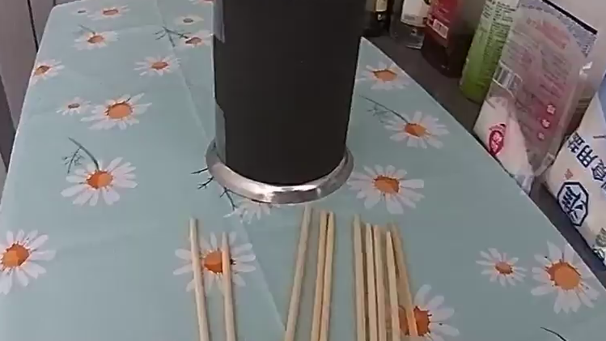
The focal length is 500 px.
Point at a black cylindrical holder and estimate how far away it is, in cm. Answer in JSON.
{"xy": [288, 17], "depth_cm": 28.8}
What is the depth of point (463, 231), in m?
0.368
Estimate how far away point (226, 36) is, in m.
0.316
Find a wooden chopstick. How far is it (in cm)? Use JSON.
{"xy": [198, 283], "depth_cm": 31.6}
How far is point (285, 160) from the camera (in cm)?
36.6
